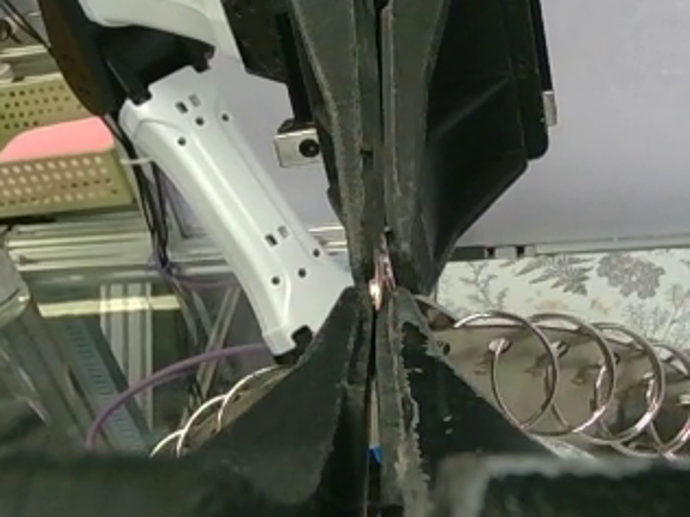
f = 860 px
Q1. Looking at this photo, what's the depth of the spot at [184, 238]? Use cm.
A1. 94.2 cm or so.

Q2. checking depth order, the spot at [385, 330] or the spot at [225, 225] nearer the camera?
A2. The spot at [385, 330], I think.

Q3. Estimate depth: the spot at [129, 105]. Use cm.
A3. I'd estimate 54.9 cm.

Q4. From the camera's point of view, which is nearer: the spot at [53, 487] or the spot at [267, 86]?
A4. The spot at [53, 487].

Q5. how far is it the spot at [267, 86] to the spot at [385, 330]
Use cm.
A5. It comes to 72.6 cm.

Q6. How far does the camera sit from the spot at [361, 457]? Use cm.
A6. 8.0 cm from the camera.

